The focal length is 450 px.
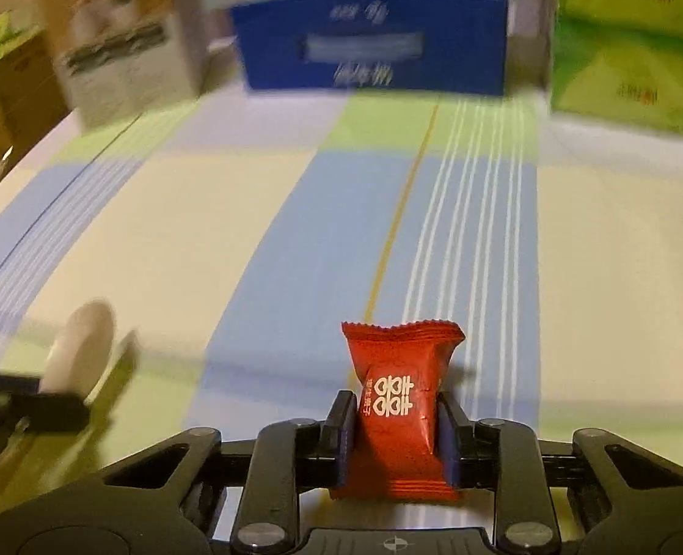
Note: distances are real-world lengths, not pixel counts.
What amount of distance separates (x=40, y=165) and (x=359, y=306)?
1.249ft

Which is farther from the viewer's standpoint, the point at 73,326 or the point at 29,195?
the point at 29,195

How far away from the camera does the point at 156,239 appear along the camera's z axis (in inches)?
10.39

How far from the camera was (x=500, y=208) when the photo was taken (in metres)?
0.239

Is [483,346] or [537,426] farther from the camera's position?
[483,346]

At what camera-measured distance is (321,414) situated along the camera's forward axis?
0.567ft

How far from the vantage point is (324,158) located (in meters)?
0.296

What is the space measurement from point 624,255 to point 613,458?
0.546 ft

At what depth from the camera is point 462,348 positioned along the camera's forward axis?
183 millimetres

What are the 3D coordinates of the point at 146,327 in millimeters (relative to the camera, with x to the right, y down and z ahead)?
(-100, 24, 217)

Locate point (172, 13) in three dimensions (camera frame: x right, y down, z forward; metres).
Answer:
(-0.156, -0.232, 0.337)

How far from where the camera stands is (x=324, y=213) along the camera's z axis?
25.6 centimetres

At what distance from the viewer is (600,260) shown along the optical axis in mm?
204

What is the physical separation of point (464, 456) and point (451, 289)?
0.397 ft

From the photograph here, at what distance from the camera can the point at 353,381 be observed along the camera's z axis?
181 mm

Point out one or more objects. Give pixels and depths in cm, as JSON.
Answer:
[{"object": "checked counter", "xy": [286, 212], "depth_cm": 26.1}, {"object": "red candy packet", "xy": [402, 395], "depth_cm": 12.8}]

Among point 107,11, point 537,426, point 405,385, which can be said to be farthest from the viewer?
point 107,11

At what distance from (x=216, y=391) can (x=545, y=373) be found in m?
0.137
